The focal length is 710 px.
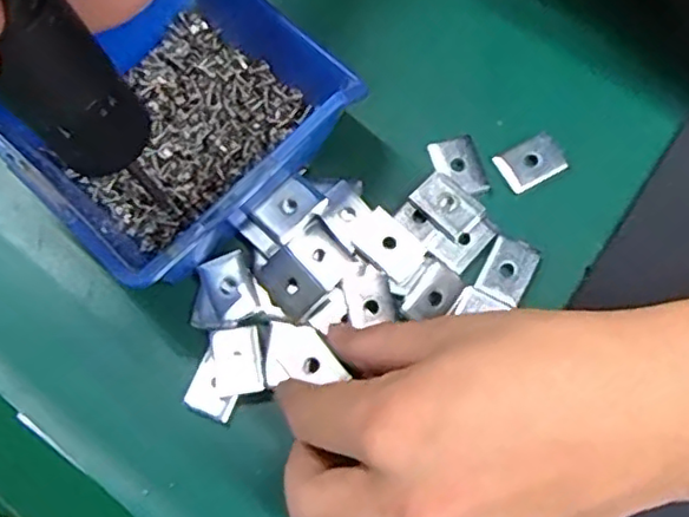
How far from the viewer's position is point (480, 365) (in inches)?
8.10

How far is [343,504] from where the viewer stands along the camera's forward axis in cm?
22.2

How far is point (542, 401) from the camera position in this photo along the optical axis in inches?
7.77

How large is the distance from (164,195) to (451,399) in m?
0.160

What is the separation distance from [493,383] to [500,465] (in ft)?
0.075

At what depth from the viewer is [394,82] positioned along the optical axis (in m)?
0.339

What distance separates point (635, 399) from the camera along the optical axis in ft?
0.642

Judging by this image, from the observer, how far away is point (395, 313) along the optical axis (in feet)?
0.961

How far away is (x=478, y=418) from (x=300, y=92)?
170 mm

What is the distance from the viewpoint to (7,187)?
320 millimetres

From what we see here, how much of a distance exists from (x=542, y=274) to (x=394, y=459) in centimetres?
13.2

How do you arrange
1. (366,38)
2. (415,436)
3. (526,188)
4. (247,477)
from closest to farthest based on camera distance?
(415,436)
(247,477)
(526,188)
(366,38)

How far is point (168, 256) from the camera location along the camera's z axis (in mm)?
248

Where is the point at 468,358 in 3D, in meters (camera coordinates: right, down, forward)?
(0.037, 0.029, 0.209)

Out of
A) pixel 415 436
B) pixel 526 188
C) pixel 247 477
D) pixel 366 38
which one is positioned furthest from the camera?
pixel 366 38

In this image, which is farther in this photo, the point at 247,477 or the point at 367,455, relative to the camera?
the point at 247,477

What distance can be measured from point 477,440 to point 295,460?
0.082 meters

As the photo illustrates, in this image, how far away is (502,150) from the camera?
0.317m

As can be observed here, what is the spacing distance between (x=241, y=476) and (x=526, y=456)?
0.415ft

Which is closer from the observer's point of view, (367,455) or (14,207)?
(367,455)

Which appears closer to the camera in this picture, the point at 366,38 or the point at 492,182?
the point at 492,182

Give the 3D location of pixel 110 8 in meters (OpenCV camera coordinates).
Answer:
(-0.076, -0.081, 0.229)

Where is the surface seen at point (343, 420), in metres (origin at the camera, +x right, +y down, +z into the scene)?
(0.000, 0.049, 0.215)
